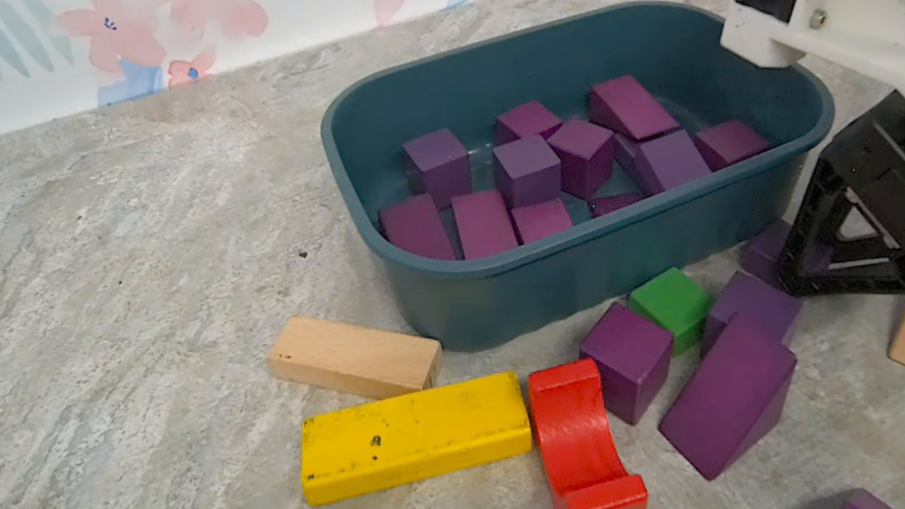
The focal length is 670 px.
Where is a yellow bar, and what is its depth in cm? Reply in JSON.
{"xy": [423, 434], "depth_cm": 26.3}
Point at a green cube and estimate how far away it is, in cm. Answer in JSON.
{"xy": [675, 302], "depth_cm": 30.6}
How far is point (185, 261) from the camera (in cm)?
36.6
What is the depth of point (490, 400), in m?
0.274
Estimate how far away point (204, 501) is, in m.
0.264
